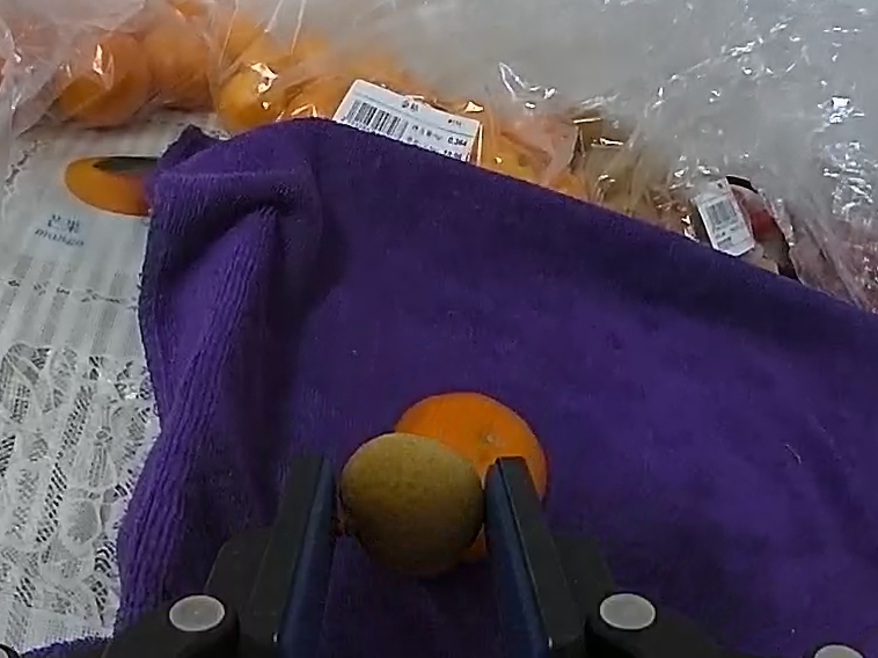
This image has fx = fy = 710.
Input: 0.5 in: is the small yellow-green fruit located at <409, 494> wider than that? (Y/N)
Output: Y
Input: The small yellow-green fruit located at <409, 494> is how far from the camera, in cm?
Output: 11.7 cm
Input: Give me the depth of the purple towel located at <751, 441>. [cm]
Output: 23.8 cm
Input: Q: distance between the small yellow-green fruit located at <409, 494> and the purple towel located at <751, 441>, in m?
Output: 0.176 m
